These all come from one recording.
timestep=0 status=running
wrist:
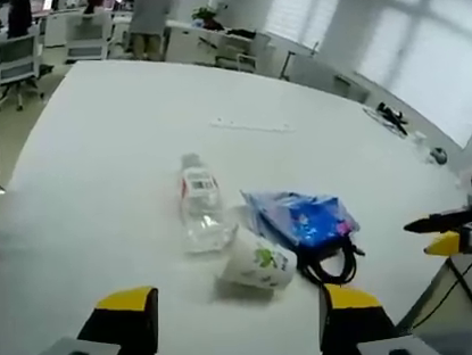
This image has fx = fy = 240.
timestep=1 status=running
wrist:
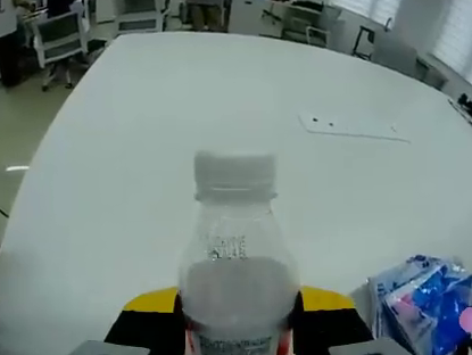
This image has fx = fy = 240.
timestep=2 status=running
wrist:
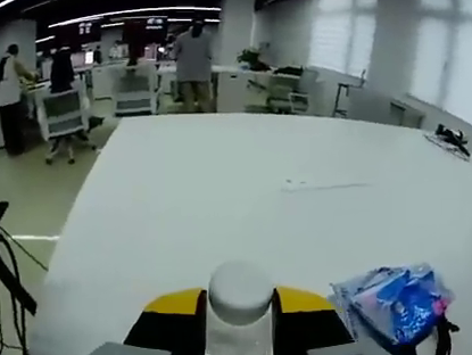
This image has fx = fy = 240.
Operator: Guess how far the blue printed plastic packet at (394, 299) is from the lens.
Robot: Estimated at 217 millimeters.
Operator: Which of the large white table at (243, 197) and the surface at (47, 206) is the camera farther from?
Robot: The surface at (47, 206) is further away.
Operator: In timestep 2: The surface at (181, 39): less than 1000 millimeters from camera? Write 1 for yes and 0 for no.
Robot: 0
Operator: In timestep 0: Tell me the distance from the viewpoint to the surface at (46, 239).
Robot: It's 249 millimeters away.
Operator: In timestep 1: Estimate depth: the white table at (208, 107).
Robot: It's about 407 millimeters away.
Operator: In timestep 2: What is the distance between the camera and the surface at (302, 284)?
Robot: It's about 313 millimeters away.
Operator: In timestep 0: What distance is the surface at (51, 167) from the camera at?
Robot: It's roughly 347 millimeters from the lens.
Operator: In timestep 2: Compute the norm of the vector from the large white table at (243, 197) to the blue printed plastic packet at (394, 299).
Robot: Around 344 millimeters.
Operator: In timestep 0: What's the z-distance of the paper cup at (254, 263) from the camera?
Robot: Somewhere near 259 millimeters.
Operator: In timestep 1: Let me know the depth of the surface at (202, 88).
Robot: 452 millimeters, roughly.
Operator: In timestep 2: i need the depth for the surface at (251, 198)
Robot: Maybe 493 millimeters.
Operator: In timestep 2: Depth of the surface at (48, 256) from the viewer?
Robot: It's about 1160 millimeters away.
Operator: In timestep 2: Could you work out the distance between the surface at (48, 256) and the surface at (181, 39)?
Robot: Approximately 2461 millimeters.
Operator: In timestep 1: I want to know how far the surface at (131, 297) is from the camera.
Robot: The camera is 189 millimeters from the surface at (131, 297).
